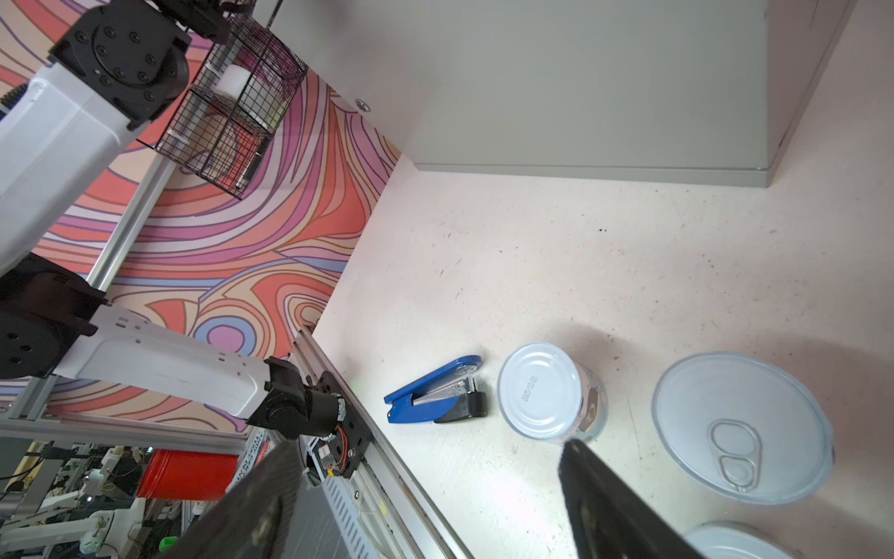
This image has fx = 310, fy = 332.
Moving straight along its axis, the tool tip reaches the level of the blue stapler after 20.8 cm.
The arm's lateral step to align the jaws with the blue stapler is 1.9 cm right.
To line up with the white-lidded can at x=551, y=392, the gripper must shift right.
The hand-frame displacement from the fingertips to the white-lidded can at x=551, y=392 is 10.1 cm right, 10.4 cm down and 12.5 cm forward.
